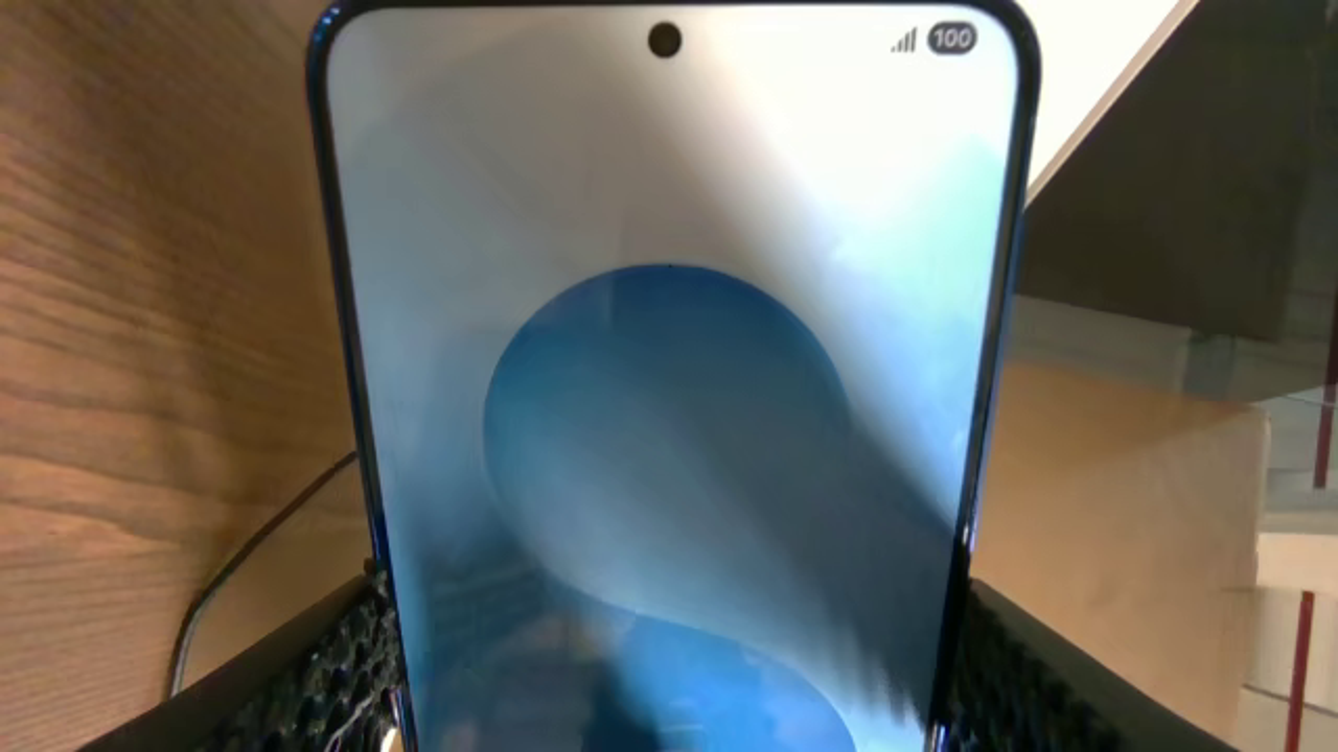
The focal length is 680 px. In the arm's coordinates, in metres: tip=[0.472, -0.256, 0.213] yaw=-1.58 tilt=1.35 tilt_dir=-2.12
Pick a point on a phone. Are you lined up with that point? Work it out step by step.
Phone: at (676, 199)
Spot straight below the gripper: (667, 616)
Error right in the image ≈ 0.031 m
Error up in the image ≈ 0.047 m
Image right, in the arm's axes = (cos(yaw), sin(yaw)) = (cos(-1.58), sin(-1.58)) = (-0.009, -1.000)
Image up, in the arm's axes = (-sin(yaw), cos(yaw)) = (1.000, -0.009)
Move = error right · image right + error up · image up = 0.031 · (-0.009, -1.000) + 0.047 · (1.000, -0.009) = (0.047, -0.031) m
Target = tip + move = (0.472, -0.256) + (0.047, -0.031) = (0.519, -0.287) m
Distance to move = √(0.047² + (-0.031)²) = 0.056 m
Lined up (within 0.02 m)? 0.056 ≥ 0.02, so no
